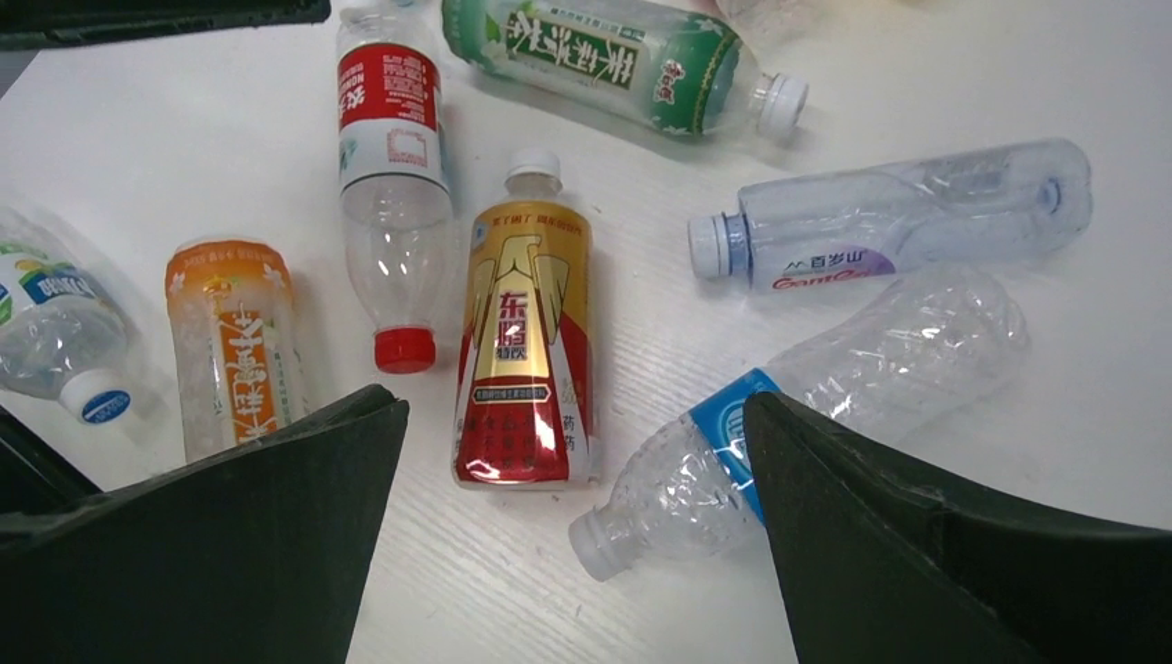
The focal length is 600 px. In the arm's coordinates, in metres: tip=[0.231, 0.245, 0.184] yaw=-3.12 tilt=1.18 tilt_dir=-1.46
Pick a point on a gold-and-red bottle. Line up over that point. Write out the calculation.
Gold-and-red bottle: pixel (523, 397)
Where the gripper would land: (631, 454)
Error right in the image ≈ -0.047 m
Error up in the image ≈ 0.023 m
Image right, in the arm's axes = (cos(yaw), sin(yaw)) = (cos(-3.12), sin(-3.12)) = (-1.000, -0.022)
Image up, in the arm's axes = (-sin(yaw), cos(yaw)) = (0.022, -1.000)
Move = error right * image right + error up * image up = -0.047 * (-1.000, -0.022) + 0.023 * (0.022, -1.000) = (0.048, -0.022) m
New position = tip + move = (0.231, 0.245) + (0.048, -0.022) = (0.279, 0.223) m
Distance to move = sqrt(0.048^2 + (-0.022)^2) = 0.053 m
Lined up before the move (within 0.02 m)? 0.053 >= 0.02, so no
